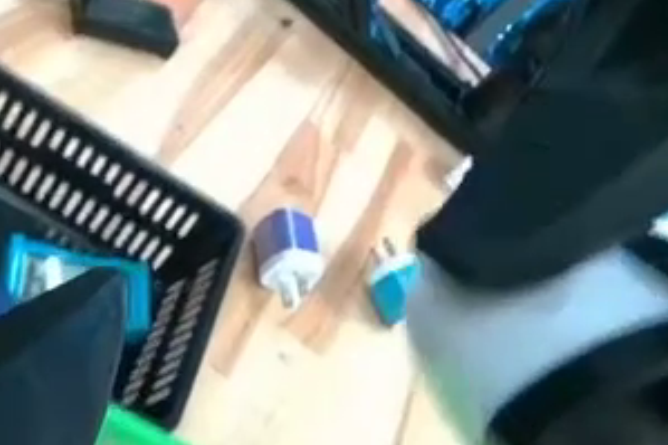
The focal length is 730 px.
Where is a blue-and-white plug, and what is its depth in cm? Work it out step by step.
Position in the image: (396, 264)
Endpoints: (389, 325), (396, 252)
Size in the image = √((396 − 389)² + (325 − 252)²) = 73 px
Real size ≈ 4.3 cm
Depth = focal length × real size ÷ size in the image = 730 × 4.3 ÷ 73 = 43.0 cm
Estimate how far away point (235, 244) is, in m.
0.324
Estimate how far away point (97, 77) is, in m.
0.411
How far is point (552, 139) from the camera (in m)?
0.094
